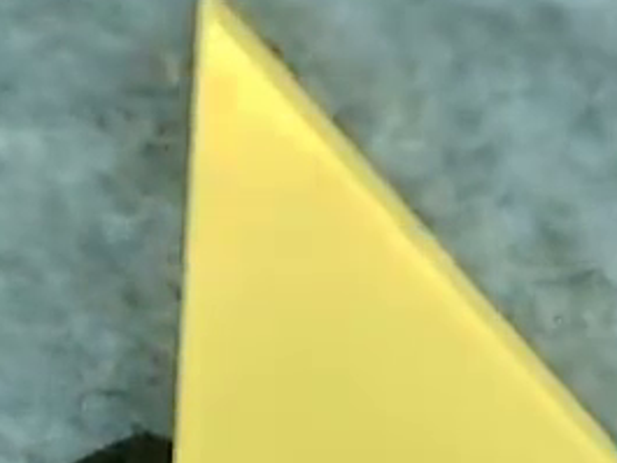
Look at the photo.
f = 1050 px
1. From where this photo was taken, how far away is the yellow triangle near (352, 429)?
(A) 9.7 centimeters
(B) 14.1 centimeters
A
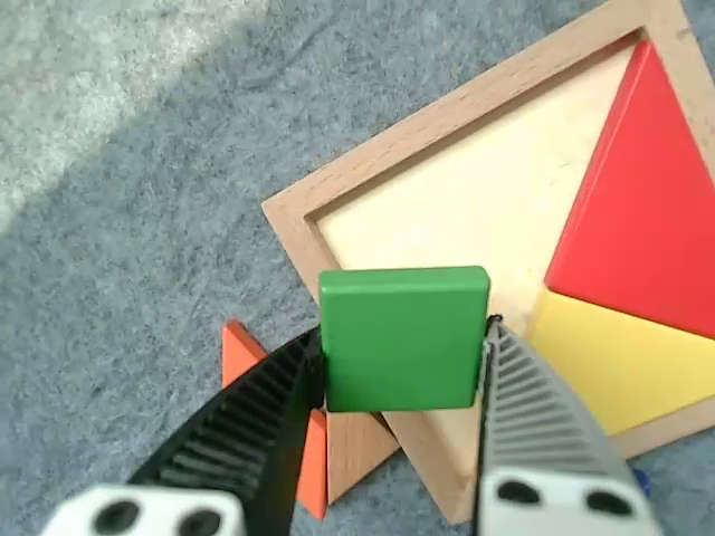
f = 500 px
2. From where this photo was taken, how far away is the yellow triangle near (615, 357)?
(A) 14.6 centimeters
(B) 7.4 centimeters
(C) 28.7 centimeters
(D) 56.7 centimeters
A
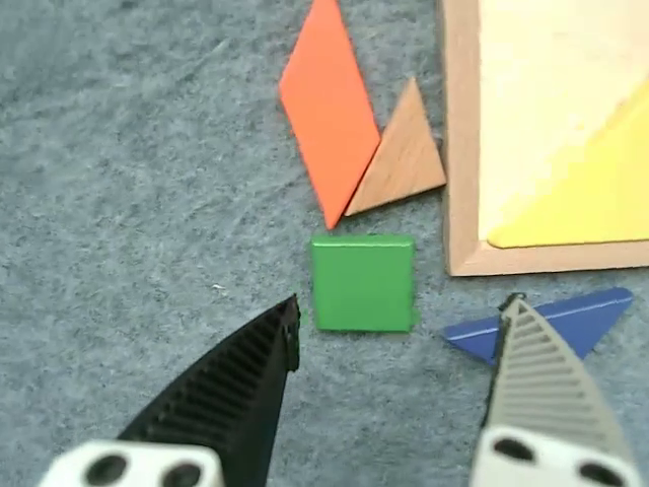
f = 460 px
3. From where this photo was taken, how far away is the green square near (361, 282)?
(A) 73.1 centimeters
(B) 15.9 centimeters
(C) 34.1 centimeters
B
